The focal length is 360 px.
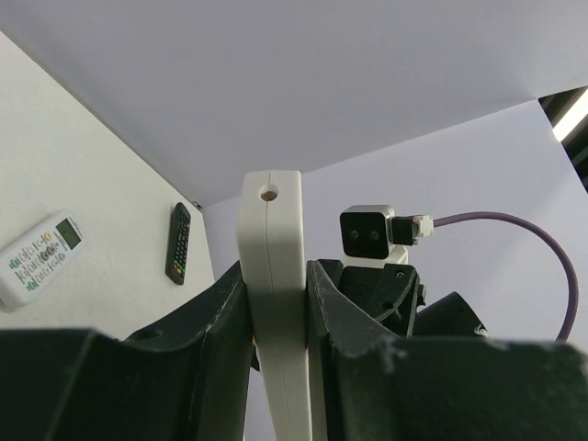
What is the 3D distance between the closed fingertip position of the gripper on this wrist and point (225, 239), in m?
0.821

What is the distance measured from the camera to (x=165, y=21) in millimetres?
504

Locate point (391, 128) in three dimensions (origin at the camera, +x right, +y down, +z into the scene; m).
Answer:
(0.245, -0.237, 0.886)

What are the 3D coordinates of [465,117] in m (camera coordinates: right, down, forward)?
(0.447, -0.278, 0.926)

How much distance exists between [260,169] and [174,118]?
0.913ft

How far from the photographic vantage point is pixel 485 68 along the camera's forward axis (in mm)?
774

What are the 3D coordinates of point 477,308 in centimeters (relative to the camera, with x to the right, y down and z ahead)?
(39.7, 17.9, 76.9)

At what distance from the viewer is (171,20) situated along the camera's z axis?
50.5 centimetres

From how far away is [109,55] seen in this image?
1.743ft

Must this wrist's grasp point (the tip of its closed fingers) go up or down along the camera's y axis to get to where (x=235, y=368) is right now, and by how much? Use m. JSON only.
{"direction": "down", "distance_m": 0.023}

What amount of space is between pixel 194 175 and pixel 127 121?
0.751 ft

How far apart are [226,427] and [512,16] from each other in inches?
32.85

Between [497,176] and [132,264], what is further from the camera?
[497,176]

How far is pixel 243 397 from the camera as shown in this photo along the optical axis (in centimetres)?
11.7

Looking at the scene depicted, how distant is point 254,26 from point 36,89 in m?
0.311

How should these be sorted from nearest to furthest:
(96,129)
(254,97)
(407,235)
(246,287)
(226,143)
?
(246,287)
(407,235)
(96,129)
(254,97)
(226,143)

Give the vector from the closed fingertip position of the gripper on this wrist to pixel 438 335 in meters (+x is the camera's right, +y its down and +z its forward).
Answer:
(0.126, 0.075, 0.147)

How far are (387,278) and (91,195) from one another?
1.408 feet

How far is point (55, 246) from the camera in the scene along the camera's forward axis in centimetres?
37.1

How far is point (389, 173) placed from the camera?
0.933 m

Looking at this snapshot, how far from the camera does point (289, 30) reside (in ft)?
1.856

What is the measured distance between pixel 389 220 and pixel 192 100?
493 mm

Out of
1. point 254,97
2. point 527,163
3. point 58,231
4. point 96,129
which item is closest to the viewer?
point 58,231

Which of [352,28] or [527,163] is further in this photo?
[527,163]

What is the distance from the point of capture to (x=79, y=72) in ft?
1.777

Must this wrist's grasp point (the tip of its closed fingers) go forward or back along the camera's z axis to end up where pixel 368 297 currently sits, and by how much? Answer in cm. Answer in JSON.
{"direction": "forward", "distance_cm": 11.2}

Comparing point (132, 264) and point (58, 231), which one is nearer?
point (58, 231)
